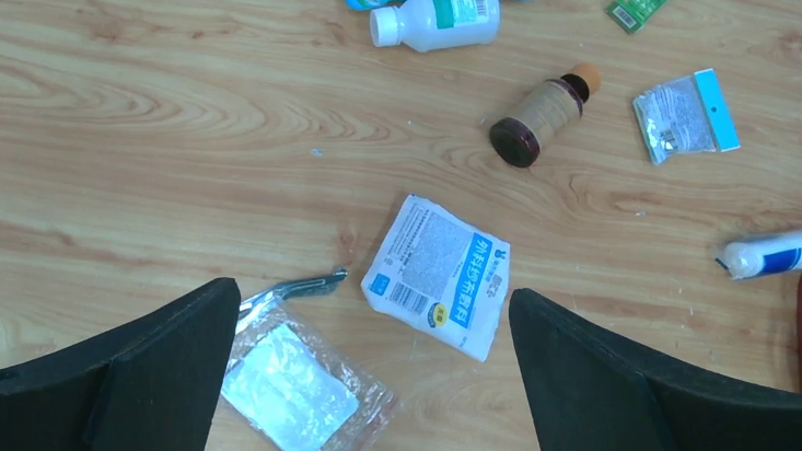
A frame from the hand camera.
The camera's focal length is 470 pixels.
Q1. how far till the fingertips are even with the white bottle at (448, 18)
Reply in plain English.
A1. Along where the gripper points, the separation between its tips and the white bottle at (448, 18) is 28.7 cm.

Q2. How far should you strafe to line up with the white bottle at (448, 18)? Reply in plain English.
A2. Measured sideways from the fingers, the position of the white bottle at (448, 18) is 5.4 cm to the right.

